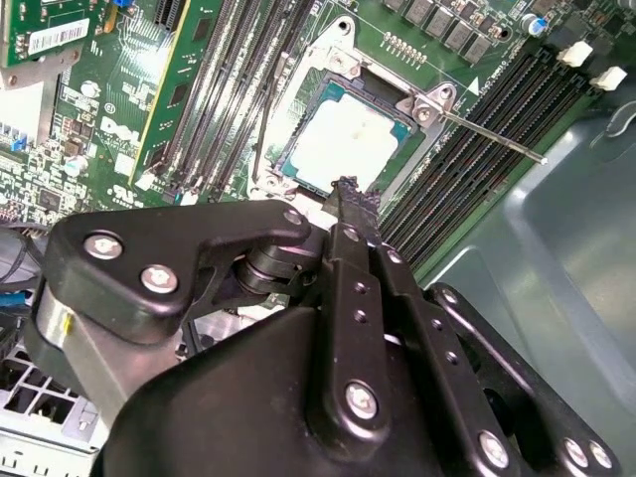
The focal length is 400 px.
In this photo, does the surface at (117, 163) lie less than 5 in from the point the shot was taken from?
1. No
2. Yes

1

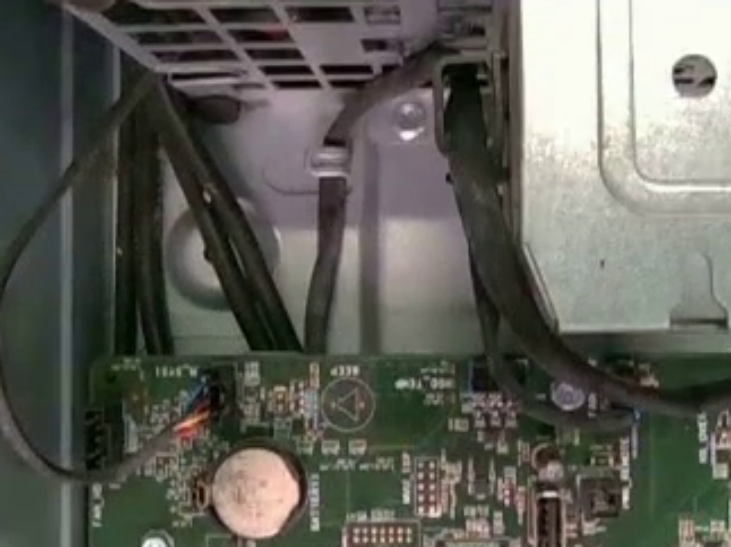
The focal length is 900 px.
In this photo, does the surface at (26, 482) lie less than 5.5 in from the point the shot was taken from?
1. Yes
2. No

2

